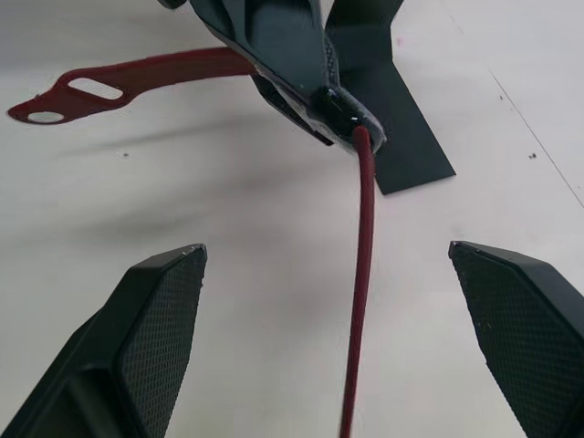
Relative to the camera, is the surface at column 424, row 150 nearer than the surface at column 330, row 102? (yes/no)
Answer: No.
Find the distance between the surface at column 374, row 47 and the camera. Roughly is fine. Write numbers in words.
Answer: Twenty-six centimetres.
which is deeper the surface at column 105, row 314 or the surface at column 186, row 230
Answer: The surface at column 186, row 230.
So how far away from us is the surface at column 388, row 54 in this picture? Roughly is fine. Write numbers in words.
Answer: Twenty-seven centimetres.
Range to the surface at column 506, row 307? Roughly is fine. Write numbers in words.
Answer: Eight centimetres.
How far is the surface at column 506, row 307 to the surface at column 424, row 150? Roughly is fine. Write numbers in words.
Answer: Nineteen centimetres.
